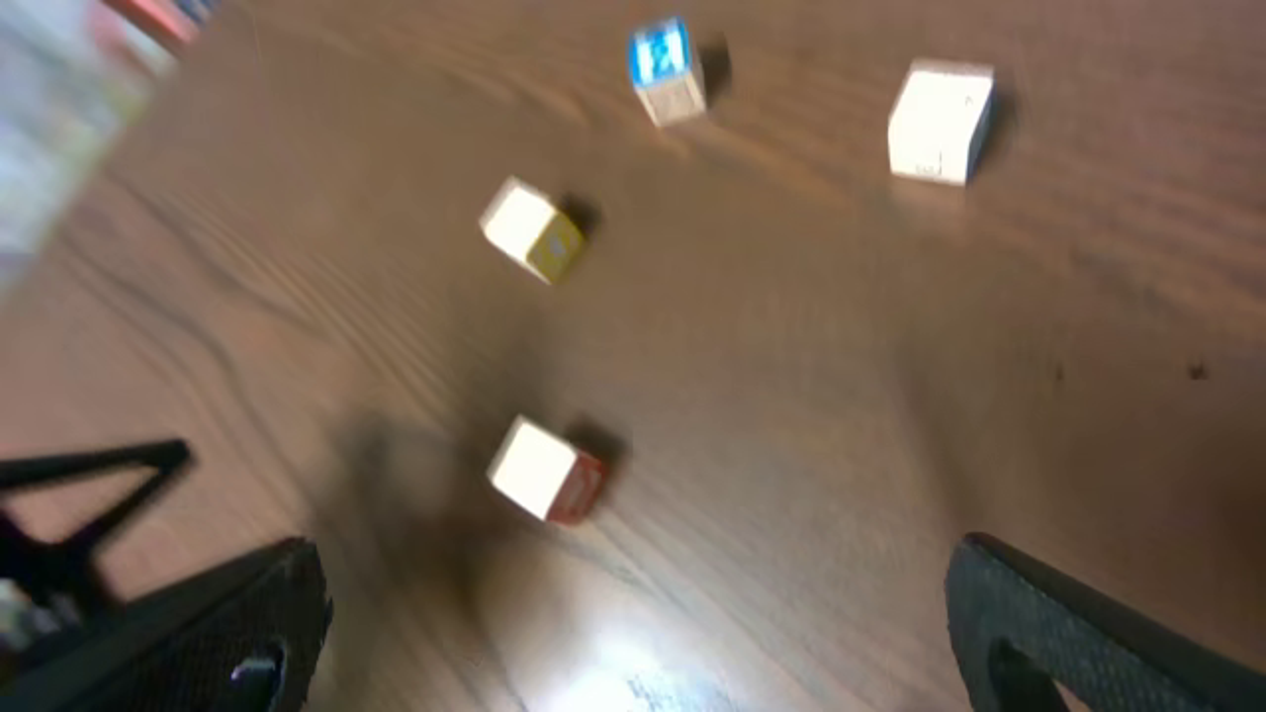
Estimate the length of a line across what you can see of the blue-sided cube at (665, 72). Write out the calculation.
Physical size ≈ 3.2 cm
Edge pixels: (633, 83), (697, 62)
Apparent size = sqrt((697 - 633)^2 + (83 - 62)^2) = 67 px
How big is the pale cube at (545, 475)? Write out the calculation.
Physical size ≈ 4.4 cm
Edge pixels: (500, 450), (591, 502)
Apparent size = sqrt((591 - 500)^2 + (502 - 450)^2) = 105 px
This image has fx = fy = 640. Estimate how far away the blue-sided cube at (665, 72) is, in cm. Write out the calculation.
Depth = focal length * physical size / apparent size = 640 * 3.2 / 67 = 30.6 cm
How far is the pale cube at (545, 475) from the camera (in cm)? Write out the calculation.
Depth = focal length * physical size / apparent size = 640 * 4.4 / 105 = 26.8 cm
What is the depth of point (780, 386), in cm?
26.2
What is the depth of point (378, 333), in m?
0.36
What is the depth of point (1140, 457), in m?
0.21
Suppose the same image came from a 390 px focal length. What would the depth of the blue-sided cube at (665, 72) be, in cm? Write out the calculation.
Depth = focal length * physical size / apparent size = 390 * 3.2 / 67 = 18.6 cm
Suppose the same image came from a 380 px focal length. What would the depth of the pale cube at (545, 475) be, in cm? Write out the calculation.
Depth = focal length * physical size / apparent size = 380 * 4.4 / 105 = 15.9 cm
